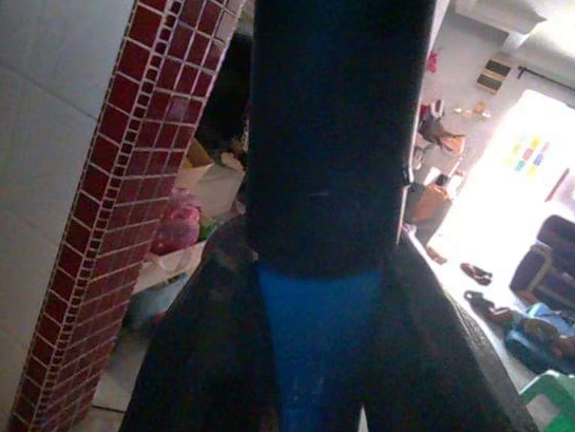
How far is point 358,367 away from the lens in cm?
7.3

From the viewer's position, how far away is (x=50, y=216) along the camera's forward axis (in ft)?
2.368

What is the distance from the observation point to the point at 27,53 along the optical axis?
685 mm

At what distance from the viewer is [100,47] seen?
0.622 m

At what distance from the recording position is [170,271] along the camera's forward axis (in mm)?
1054

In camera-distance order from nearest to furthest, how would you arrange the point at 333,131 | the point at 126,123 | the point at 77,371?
the point at 333,131 < the point at 126,123 < the point at 77,371

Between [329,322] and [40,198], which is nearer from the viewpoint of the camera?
[329,322]

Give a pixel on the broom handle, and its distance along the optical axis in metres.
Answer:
(321, 367), 0.072 metres

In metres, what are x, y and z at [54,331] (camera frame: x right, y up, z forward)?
(-0.413, -0.204, 0.751)

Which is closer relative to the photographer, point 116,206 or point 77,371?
point 116,206

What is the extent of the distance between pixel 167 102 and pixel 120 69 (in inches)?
3.29

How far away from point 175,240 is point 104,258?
12.54 inches

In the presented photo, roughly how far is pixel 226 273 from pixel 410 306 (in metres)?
0.029

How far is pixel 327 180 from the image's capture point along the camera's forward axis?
0.062 m

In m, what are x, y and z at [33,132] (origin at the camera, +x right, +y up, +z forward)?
(-0.428, 0.140, 0.710)

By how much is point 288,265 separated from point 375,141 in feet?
0.076

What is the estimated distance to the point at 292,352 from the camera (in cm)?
7.1

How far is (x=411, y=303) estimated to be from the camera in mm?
66
